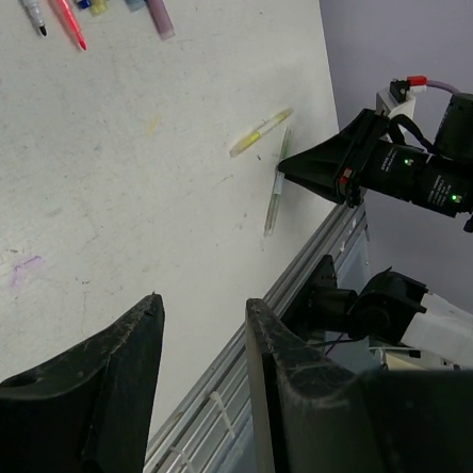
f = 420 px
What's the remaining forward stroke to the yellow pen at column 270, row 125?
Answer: Approx. 364 mm.
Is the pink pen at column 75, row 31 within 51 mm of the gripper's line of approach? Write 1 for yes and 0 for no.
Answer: 0
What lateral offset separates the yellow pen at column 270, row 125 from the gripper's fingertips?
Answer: Right 66 mm.
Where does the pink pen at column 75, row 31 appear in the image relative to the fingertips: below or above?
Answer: Above.
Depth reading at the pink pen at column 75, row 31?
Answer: Approx. 275 mm.
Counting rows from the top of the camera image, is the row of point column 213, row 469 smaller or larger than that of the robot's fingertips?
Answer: Larger.
